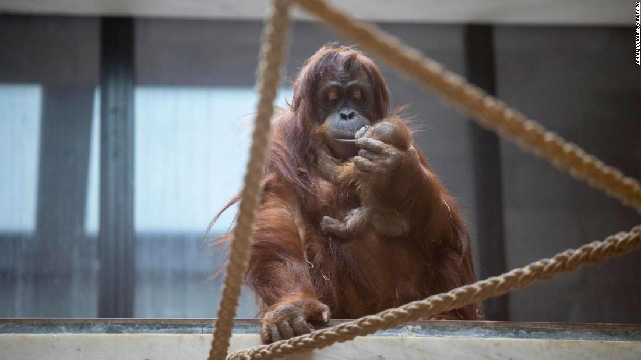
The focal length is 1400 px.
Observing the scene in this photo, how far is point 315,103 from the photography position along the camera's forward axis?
17.6ft

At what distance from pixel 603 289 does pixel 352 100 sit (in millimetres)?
5763

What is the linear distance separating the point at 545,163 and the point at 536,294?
1.05 m

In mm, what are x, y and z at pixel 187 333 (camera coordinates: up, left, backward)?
(-420, 363, -3820)

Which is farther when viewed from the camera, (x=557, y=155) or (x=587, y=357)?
(x=587, y=357)

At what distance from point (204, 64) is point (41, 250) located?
1.81 m

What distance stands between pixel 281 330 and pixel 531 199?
724 cm

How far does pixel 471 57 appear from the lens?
10.7 m

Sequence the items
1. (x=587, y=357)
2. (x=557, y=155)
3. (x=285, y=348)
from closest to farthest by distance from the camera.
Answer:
(x=557, y=155) < (x=285, y=348) < (x=587, y=357)

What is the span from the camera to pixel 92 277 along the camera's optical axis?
33.0ft

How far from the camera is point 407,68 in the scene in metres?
2.24

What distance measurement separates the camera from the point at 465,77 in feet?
35.2

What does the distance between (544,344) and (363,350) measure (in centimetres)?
51

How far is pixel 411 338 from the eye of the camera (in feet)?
12.4

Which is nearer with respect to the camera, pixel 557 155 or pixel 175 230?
pixel 557 155

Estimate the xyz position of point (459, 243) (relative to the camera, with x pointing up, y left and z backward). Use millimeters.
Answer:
(-242, -529, -5332)

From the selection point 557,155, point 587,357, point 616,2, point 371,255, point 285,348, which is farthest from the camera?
point 616,2

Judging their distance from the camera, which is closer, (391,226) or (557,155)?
(557,155)

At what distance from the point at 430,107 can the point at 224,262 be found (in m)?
5.28

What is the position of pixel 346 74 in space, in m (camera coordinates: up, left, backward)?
(0.40, -0.10, -5.31)

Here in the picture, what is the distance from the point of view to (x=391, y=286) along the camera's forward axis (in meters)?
4.91

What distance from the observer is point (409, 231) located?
5.09 meters

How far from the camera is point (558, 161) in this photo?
7.61ft
